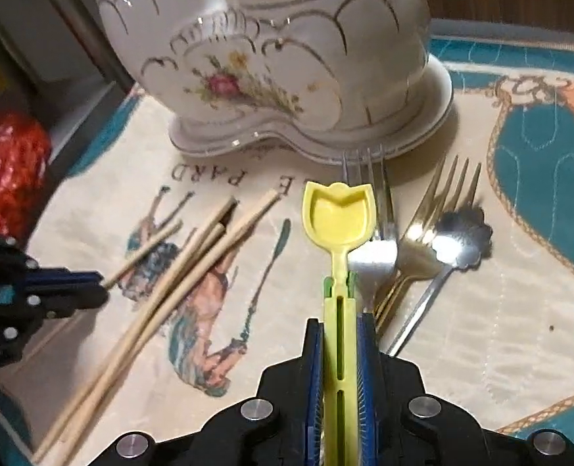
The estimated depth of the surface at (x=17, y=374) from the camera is 9.2 in.
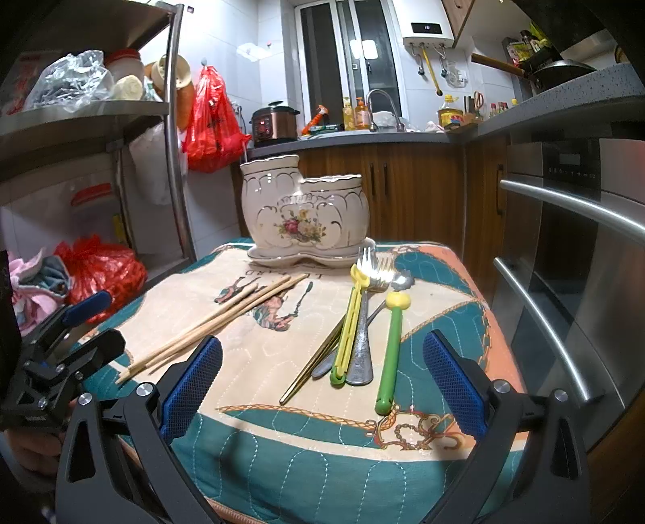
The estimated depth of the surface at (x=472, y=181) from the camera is 34.1 in.
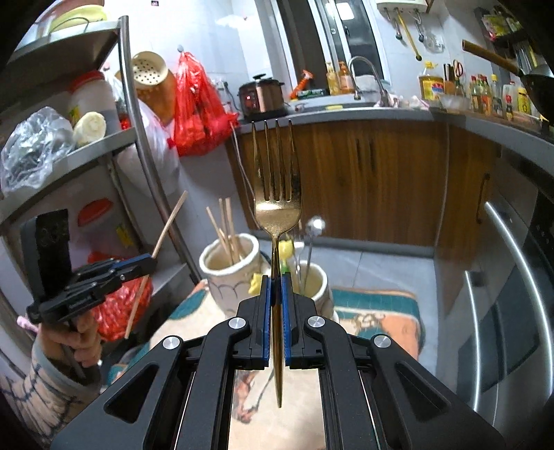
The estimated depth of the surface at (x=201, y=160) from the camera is 42.8 in.
